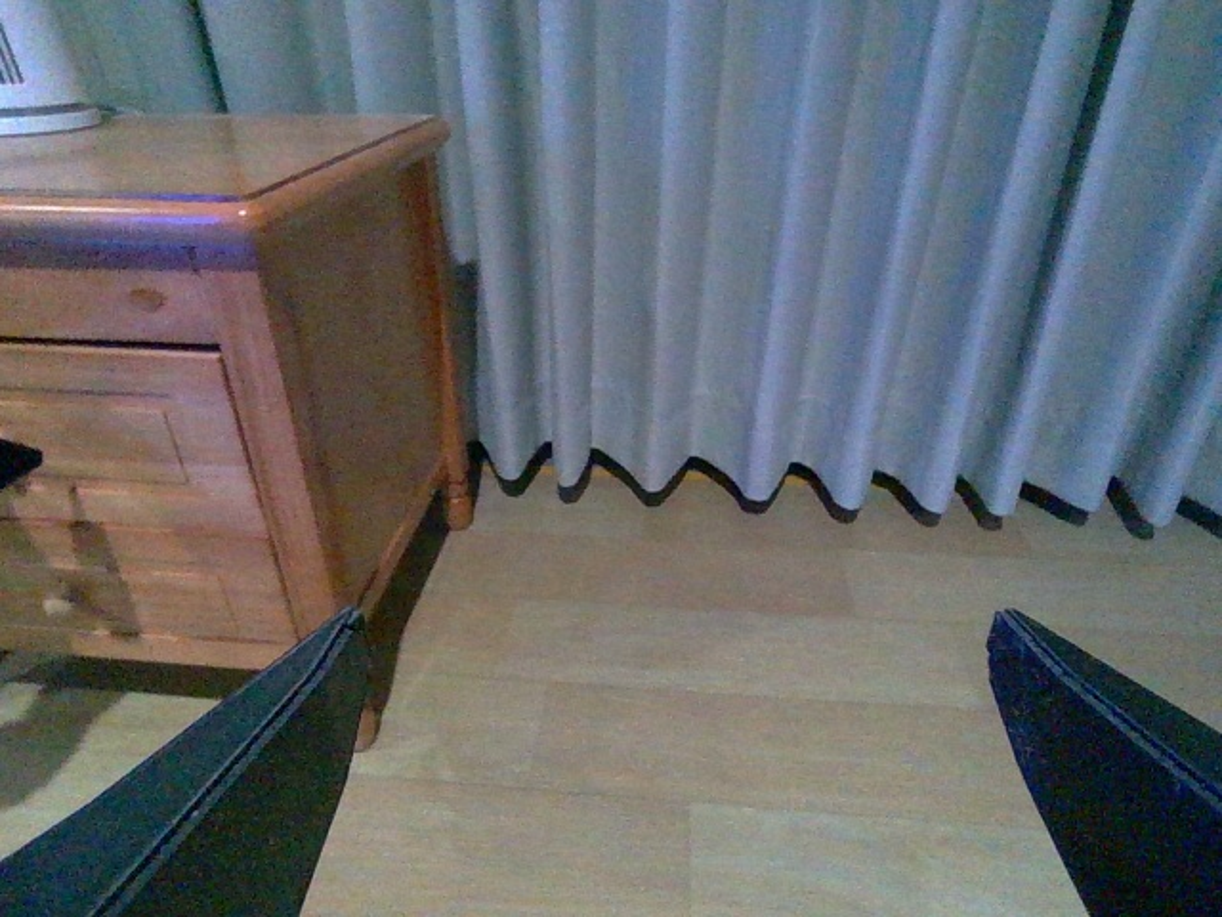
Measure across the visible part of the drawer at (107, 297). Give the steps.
Actual size ≈ 5.8 cm
Edges: (107, 339), (109, 251)
Apparent size = √((109 − 107)² + (339 − 251)²) = 88 px
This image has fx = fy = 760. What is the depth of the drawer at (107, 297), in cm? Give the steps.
Depth = focal length × actual size / apparent size = 760 × 5.8 / 88 = 50.1 cm
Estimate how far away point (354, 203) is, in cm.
60.8
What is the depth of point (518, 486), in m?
1.117
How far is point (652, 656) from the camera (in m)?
0.830
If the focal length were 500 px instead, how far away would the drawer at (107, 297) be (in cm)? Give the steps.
Depth = focal length × actual size / apparent size = 500 × 5.8 / 88 = 33.0 cm
